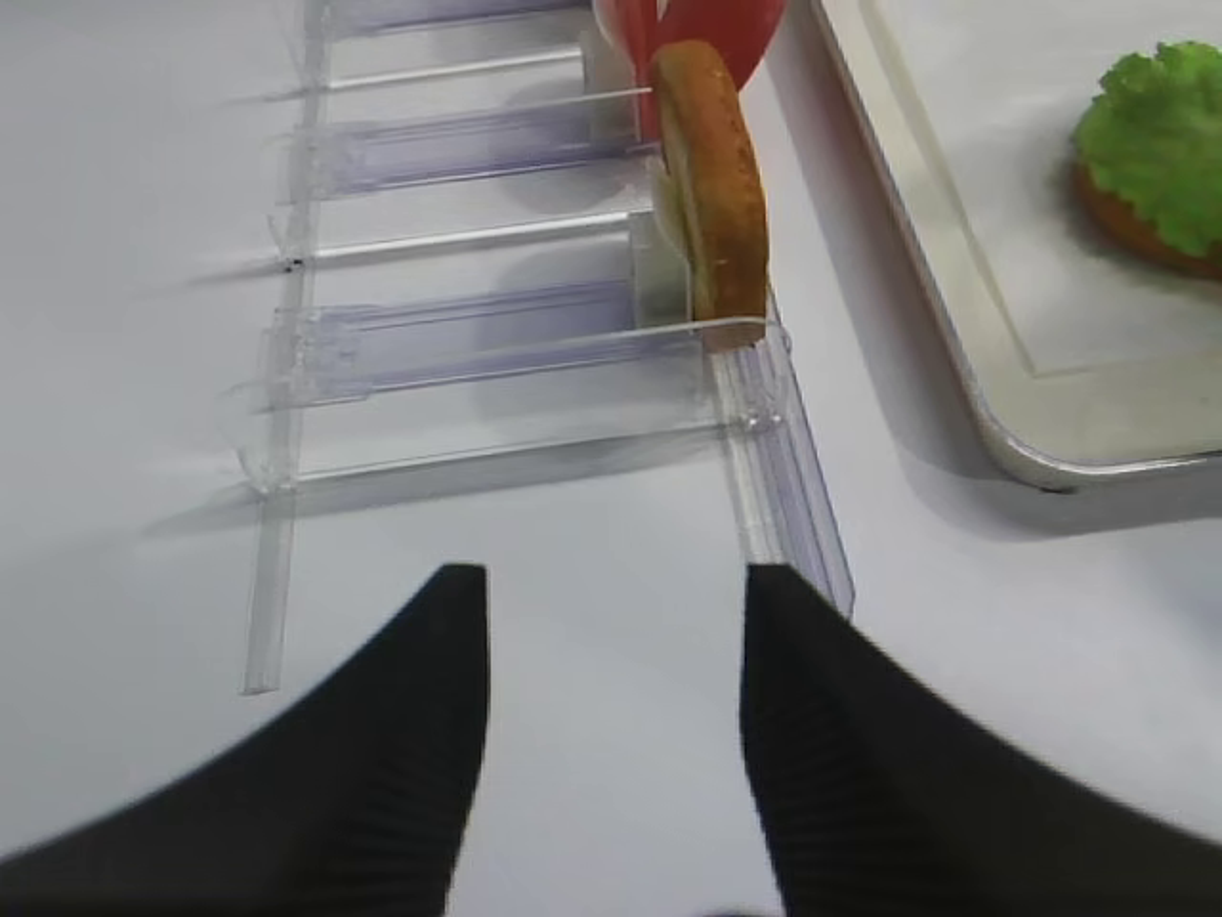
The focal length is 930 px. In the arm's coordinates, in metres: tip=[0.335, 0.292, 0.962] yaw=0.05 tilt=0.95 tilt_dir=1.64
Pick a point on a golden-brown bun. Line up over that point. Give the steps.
Golden-brown bun: pixel (1129, 213)
Going straight down, the gripper lands at: (636, 837)
Error right in the picture ≈ 0.168 m
Error up in the picture ≈ 0.181 m
Picture right, in the arm's axes = (cos(yaw), sin(yaw)) = (cos(0.05), sin(0.05)) = (0.999, 0.050)
Picture up, in the arm's axes = (-sin(yaw), cos(yaw)) = (-0.050, 0.999)
Move = error right · picture right + error up · picture up = 0.168 · (0.999, 0.050) + 0.181 · (-0.050, 0.999) = (0.159, 0.189) m
Goal = tip + move = (0.335, 0.292) + (0.159, 0.189) = (0.494, 0.481) m
Distance to move = √(0.159² + 0.189²) = 0.247 m
Lined up to begin with (within 0.02 m)? 0.247 ≥ 0.02, so no
